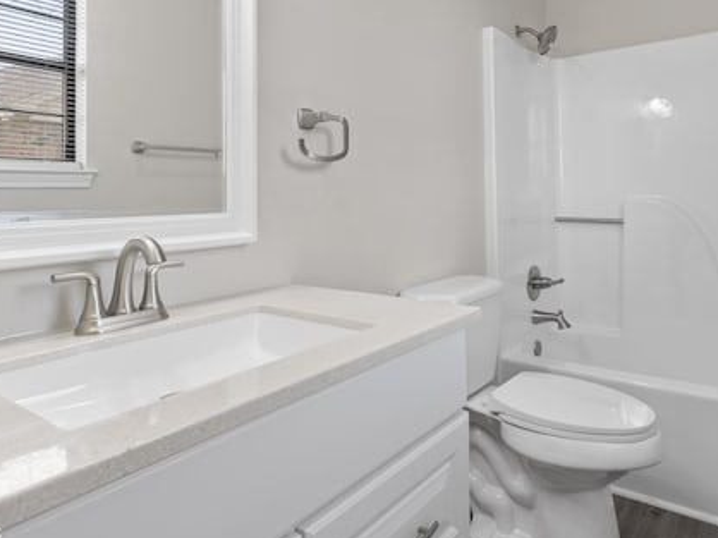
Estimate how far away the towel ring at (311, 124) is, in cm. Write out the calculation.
Edge pixels: (322, 110), (322, 163)
Physical size ≈ 14.2 cm
Size in the image = 163 − 110 = 53 px
Focal length ≈ 540 px
Distance from the camera = focal length × physical size ÷ size in the image = 540 × 14.2 ÷ 53 = 144.7 cm
